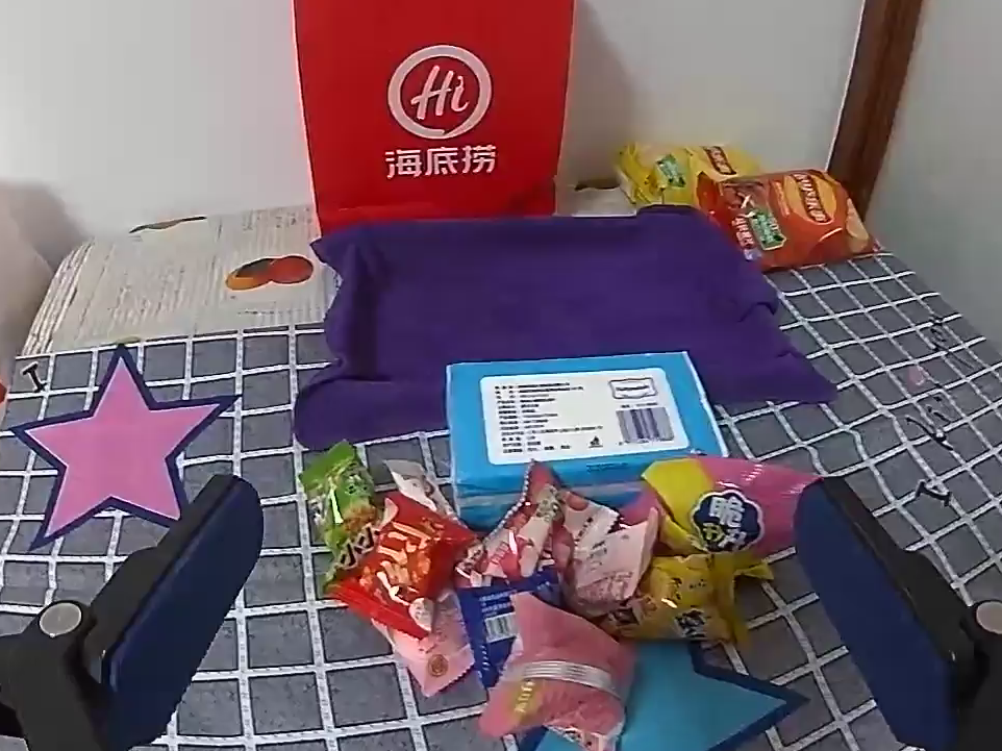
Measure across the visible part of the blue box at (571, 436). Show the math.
Physical size ≈ 15.6 cm
Endpoints: (451, 448), (717, 423)
Size in pixels = √((717 − 451)² + (448 − 423)²) = 267 px
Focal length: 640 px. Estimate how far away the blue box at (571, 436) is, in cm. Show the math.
Depth = focal length × physical size ÷ size in pixels = 640 × 15.6 ÷ 267 = 37.4 cm
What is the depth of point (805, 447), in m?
0.42
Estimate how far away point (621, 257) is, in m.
0.58
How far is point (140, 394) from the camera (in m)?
0.42
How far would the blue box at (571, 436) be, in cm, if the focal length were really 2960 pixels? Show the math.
Depth = focal length × physical size ÷ size in pixels = 2960 × 15.6 ÷ 267 = 172.9 cm
